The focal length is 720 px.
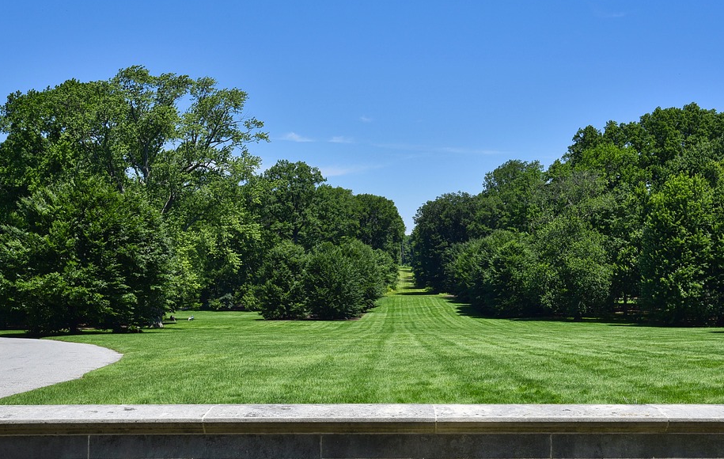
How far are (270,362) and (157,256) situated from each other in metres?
17.3

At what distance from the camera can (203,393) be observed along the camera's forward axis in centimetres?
1061

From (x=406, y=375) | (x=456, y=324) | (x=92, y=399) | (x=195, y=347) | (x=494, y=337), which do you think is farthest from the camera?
(x=456, y=324)

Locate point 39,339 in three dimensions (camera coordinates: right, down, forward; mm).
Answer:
(-11993, 4101, 27657)

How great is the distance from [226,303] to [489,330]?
41.4 m

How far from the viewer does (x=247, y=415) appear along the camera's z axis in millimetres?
5263

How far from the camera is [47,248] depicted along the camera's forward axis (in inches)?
1186

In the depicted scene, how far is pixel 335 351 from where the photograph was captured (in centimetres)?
1938

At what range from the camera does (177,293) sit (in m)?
39.8

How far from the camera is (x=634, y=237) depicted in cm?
5227

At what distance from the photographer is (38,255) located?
3042 centimetres

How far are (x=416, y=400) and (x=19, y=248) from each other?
25.7 m

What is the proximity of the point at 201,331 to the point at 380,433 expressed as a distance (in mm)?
32381

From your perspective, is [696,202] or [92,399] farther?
[696,202]

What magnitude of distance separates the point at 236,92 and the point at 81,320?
1865 centimetres

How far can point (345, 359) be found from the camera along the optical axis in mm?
16534

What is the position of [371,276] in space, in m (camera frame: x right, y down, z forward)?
(0.98, 4.68, 71.42)

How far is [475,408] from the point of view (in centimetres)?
539

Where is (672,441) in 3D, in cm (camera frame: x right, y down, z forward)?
(226, 154, 511)

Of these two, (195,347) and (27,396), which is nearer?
(27,396)

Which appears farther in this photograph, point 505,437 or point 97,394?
point 97,394

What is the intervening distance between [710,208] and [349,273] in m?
26.0

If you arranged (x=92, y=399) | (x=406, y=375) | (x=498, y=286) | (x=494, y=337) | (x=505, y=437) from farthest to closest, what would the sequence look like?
1. (x=498, y=286)
2. (x=494, y=337)
3. (x=406, y=375)
4. (x=92, y=399)
5. (x=505, y=437)
